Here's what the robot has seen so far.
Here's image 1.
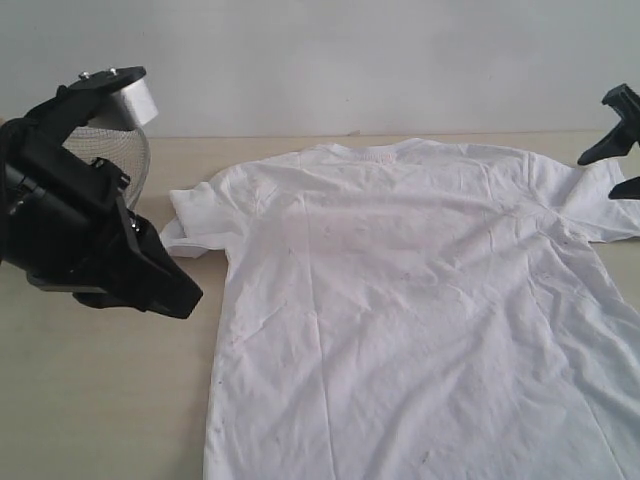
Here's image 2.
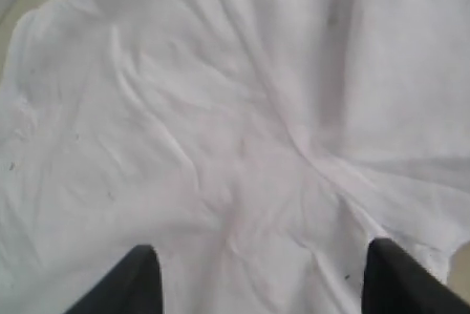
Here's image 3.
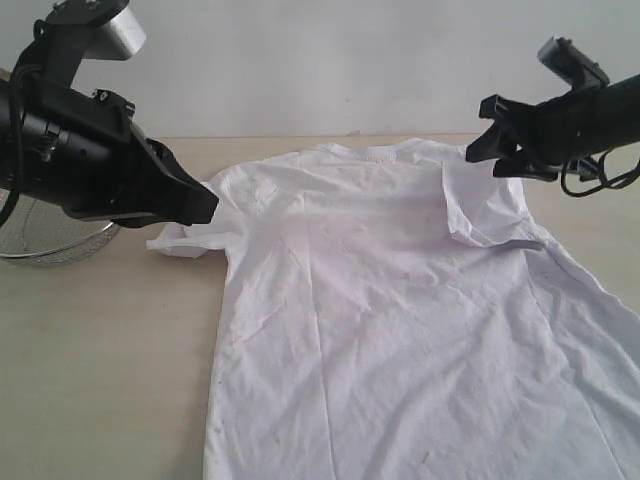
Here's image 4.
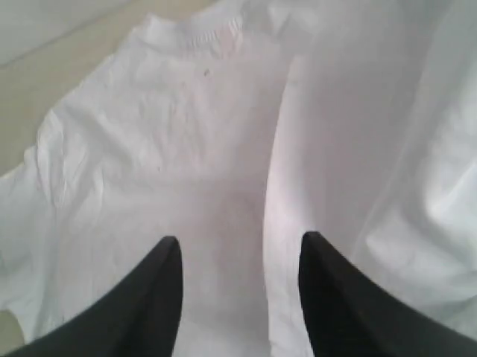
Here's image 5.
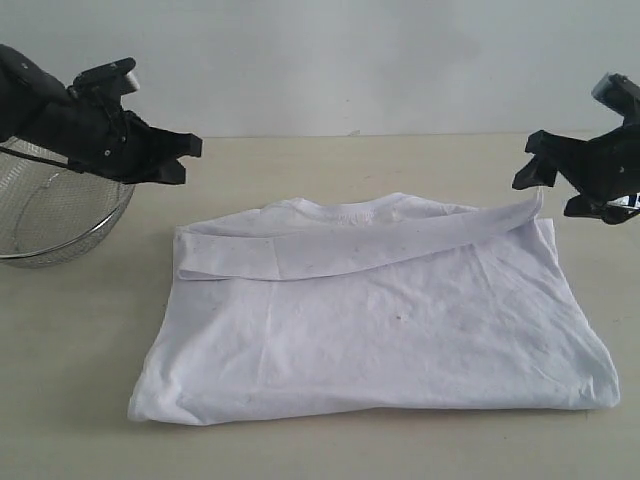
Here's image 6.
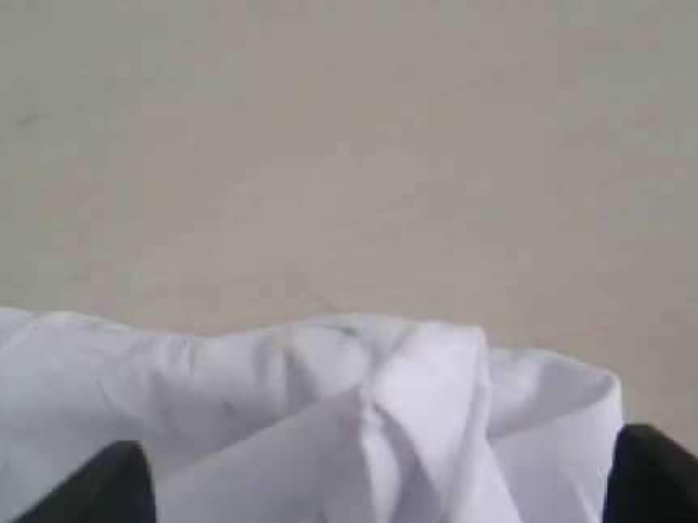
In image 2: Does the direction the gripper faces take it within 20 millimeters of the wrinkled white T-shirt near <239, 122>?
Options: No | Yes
Yes

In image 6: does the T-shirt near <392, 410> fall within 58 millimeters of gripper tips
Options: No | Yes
Yes

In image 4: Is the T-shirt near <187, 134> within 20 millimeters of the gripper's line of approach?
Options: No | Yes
No

